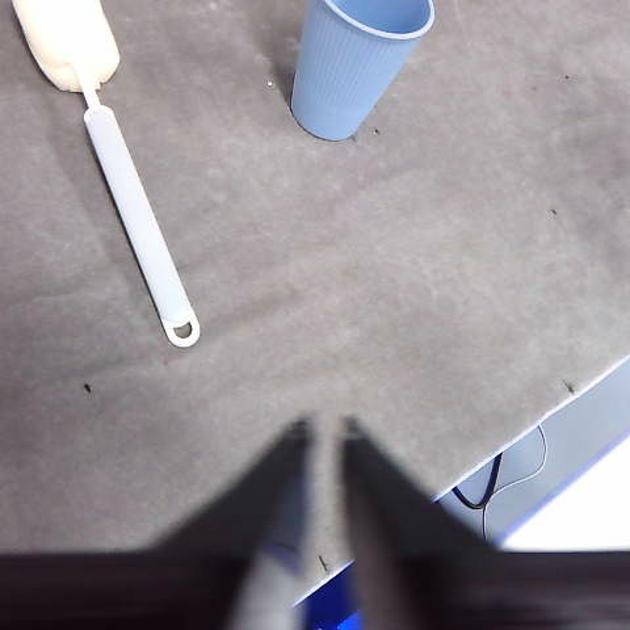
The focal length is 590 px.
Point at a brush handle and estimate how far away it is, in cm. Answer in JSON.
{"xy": [162, 276], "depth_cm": 35.3}
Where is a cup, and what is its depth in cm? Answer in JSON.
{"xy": [357, 42], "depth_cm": 37.5}
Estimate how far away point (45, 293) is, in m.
0.345
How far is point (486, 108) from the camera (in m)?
0.545
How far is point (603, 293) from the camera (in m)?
0.482
